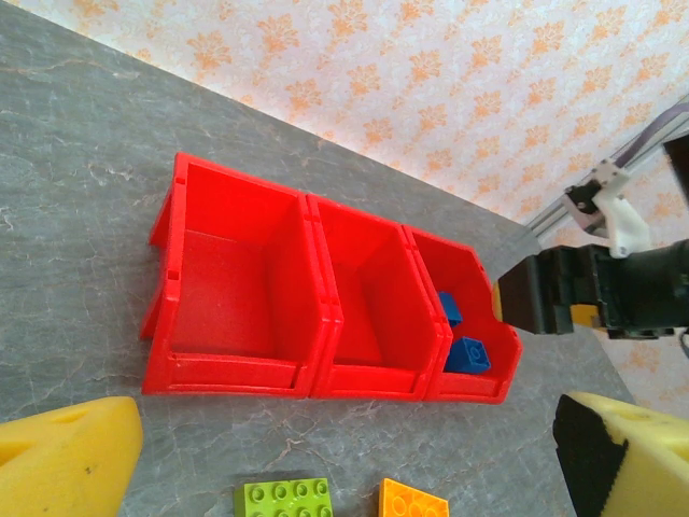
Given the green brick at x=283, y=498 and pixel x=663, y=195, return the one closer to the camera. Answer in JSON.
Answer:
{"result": "green brick at x=283, y=498"}
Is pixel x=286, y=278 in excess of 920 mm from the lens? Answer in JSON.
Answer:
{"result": false}
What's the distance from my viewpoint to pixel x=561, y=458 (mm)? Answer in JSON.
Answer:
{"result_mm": 91}
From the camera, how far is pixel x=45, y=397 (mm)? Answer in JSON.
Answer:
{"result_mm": 257}
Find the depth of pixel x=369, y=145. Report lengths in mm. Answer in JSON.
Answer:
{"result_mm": 721}
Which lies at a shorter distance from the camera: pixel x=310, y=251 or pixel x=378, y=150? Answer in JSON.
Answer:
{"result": "pixel x=310, y=251"}
